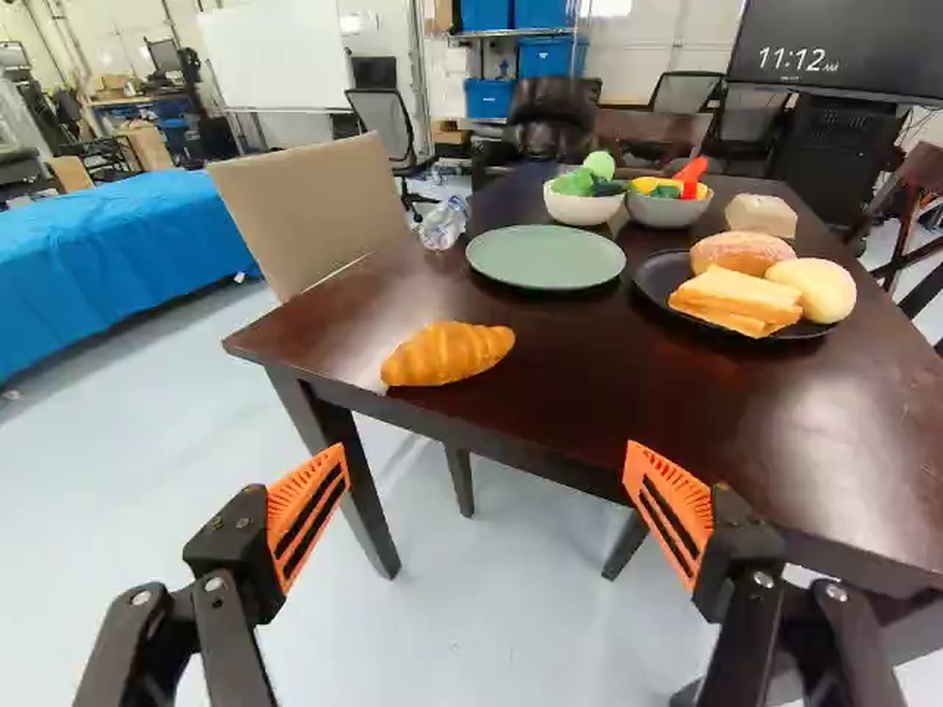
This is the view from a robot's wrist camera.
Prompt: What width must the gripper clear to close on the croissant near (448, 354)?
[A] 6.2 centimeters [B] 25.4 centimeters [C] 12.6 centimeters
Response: [A]

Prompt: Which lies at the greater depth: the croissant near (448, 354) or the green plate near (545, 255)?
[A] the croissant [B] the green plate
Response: [B]

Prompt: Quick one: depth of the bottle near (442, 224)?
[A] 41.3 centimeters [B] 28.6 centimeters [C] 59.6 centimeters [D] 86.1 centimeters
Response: [C]

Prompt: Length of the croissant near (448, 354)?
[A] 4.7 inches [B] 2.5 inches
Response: [A]

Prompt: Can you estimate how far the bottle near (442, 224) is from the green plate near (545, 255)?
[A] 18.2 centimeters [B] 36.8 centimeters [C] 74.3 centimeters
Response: [A]

